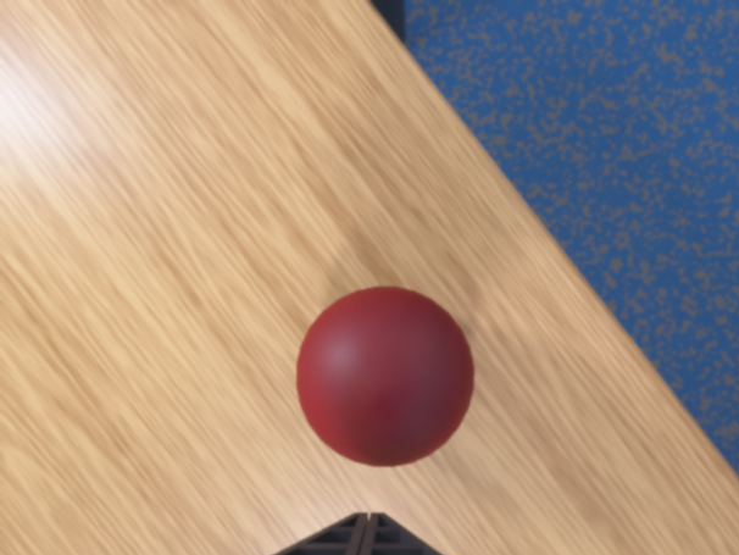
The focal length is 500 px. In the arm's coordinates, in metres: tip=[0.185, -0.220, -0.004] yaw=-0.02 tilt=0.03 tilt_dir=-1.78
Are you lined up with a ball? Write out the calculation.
Ball: at (384, 376)
Spot straight below the gripper: (383, 451)
Gap right in the image ≈ 0.003 m
Gap up in the image ≈ 0.042 m
Image right, in the arm's axes = (cos(yaw), sin(yaw)) = (cos(-0.02), sin(-0.02)) = (1.000, -0.020)
Image up, in the arm's axes = (-sin(yaw), cos(yaw)) = (0.020, 1.000)
Move = gap right * image right + gap up * image up = 0.003 * (1.000, -0.020) + 0.042 * (0.020, 1.000) = (0.004, 0.042) m
Goal = tip + move = (0.185, -0.220) + (0.004, 0.042) = (0.189, -0.178) m
Length of the move = sqrt(0.004^2 + 0.042^2) = 0.042 m
Lined up (within 0.02 m)? 0.042 >= 0.02, so no
